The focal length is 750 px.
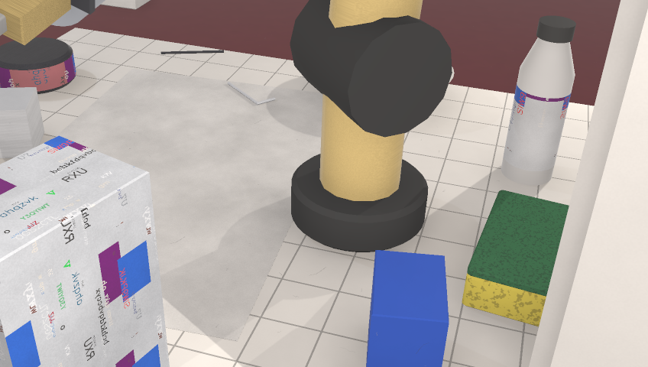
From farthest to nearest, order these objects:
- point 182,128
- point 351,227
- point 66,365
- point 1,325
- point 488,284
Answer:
point 182,128 → point 351,227 → point 488,284 → point 66,365 → point 1,325

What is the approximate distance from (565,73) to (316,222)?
0.808ft

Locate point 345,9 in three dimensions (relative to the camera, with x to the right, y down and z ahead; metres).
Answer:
(0.014, -0.119, 0.513)

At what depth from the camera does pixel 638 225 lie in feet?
0.800

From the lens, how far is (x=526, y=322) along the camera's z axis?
20.46 inches

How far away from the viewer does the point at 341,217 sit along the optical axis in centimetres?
56.7

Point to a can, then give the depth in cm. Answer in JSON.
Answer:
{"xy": [37, 64], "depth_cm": 78.6}

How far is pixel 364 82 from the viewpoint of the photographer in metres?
0.505

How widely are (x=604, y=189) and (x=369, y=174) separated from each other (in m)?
0.333

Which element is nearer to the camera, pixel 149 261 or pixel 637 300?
pixel 637 300

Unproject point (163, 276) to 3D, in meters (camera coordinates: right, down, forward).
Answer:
(-0.118, 0.069, 0.552)

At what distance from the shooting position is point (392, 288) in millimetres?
447

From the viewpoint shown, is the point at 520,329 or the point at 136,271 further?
the point at 520,329

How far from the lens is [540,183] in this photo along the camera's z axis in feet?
2.231

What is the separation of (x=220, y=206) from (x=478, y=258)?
0.226m

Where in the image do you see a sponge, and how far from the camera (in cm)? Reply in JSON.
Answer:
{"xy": [515, 257], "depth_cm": 53.0}

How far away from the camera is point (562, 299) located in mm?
274

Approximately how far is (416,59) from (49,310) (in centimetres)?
29.9

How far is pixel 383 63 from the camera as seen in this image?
1.656ft
